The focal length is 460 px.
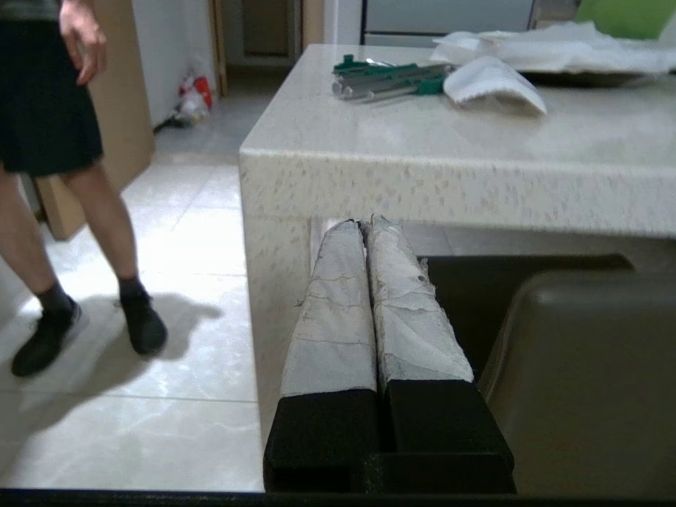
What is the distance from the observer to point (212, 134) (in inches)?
126.54

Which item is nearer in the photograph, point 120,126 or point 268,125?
point 268,125

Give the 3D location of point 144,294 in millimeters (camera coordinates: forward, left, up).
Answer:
(1377, 598, -126)

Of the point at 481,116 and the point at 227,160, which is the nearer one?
the point at 481,116

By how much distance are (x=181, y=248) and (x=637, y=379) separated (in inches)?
68.03

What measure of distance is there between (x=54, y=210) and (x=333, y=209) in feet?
6.357

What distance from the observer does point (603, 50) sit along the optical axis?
441 millimetres

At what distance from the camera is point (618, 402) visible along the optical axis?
30.1 cm

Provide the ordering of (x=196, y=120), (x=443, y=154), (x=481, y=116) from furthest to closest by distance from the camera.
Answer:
(x=196, y=120), (x=481, y=116), (x=443, y=154)

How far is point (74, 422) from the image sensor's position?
107.7 centimetres

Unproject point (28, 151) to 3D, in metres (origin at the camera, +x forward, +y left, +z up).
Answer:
(1.009, 0.708, 0.233)

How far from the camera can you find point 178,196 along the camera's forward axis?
2.242 metres

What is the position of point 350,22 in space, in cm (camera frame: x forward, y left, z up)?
(174.3, -4.5, 87.9)

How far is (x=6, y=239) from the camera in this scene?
1146mm

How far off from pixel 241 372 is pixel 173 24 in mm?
3247

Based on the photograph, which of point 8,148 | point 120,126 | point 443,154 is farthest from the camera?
point 120,126

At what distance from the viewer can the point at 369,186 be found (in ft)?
0.796

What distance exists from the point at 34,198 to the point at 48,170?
891mm

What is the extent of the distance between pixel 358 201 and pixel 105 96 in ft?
7.670

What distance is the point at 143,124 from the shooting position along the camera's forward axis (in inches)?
102.39

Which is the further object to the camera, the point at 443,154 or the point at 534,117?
the point at 534,117

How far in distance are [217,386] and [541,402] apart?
1.061 meters

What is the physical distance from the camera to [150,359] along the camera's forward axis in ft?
4.211
